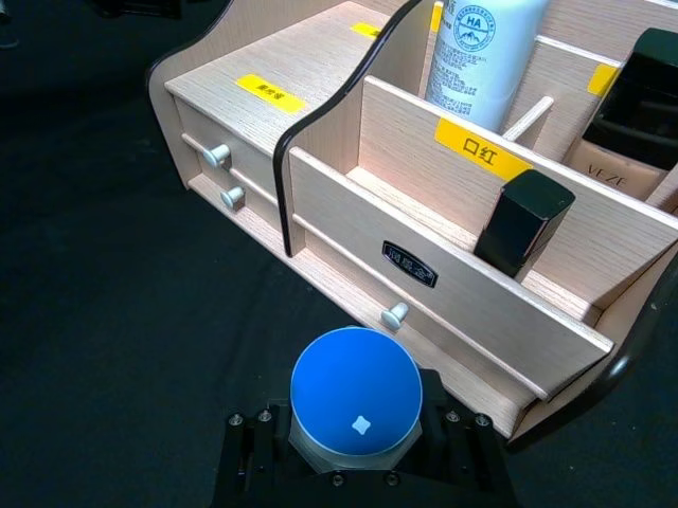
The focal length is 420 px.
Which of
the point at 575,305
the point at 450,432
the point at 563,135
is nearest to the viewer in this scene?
the point at 450,432

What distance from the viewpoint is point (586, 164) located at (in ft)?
0.625

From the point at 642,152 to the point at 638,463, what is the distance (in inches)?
5.84

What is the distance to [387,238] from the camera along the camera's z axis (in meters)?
0.192

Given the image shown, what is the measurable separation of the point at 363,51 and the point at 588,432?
0.863 ft

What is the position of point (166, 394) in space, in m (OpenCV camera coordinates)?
(-0.090, 0.075, 0.221)

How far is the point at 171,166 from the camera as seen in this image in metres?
0.330

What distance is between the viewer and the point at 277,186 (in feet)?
0.729

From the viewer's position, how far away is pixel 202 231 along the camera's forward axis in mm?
289

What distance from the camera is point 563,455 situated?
0.667 feet

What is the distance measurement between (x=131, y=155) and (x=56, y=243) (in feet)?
0.317

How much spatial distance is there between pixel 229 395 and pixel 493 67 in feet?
0.678

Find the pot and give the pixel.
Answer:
(356, 397)

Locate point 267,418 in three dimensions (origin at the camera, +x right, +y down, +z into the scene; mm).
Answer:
(-23, 55, 138)

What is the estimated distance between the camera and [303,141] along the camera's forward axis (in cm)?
21.0

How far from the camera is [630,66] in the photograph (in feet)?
0.516

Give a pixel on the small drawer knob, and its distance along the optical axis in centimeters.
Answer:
(396, 312), 22.6 centimeters

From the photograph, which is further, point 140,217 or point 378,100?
point 140,217

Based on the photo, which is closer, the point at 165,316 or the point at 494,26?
the point at 494,26
